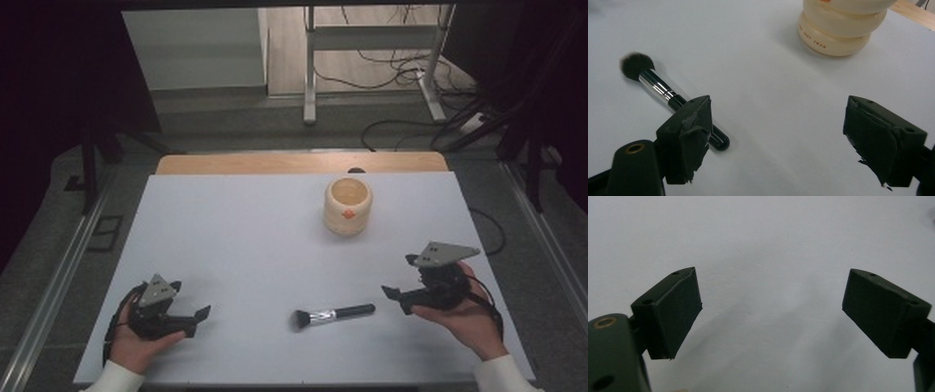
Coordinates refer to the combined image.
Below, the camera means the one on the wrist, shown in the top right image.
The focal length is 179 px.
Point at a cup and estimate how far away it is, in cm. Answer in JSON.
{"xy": [837, 31], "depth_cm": 21.0}
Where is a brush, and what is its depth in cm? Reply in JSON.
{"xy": [658, 83], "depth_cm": 19.4}
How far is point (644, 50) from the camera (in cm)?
24.4
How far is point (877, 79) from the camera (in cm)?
23.3
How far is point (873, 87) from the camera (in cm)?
22.7
